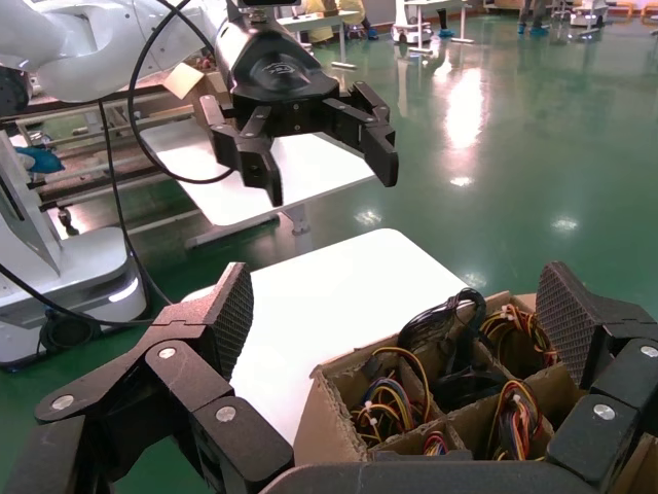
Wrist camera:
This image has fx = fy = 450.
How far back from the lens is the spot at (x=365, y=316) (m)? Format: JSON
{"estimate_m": 0.888}

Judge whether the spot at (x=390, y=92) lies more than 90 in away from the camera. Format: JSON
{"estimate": true}

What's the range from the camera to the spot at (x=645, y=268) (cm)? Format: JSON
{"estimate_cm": 190.4}

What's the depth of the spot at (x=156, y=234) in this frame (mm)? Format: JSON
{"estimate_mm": 2556}

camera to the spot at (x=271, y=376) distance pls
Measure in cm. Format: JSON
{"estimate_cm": 78.7}

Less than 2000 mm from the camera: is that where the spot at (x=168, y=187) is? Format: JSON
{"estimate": false}

